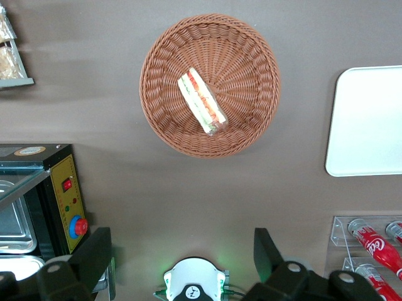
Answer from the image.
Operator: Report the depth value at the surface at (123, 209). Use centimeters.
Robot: 67.9 cm
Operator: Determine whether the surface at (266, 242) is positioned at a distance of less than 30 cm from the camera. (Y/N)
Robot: Y
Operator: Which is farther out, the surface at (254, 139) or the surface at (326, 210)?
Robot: The surface at (326, 210)
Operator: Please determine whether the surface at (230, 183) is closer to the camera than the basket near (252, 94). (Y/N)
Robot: N
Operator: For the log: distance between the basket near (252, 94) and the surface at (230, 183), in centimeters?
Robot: 23.6 cm
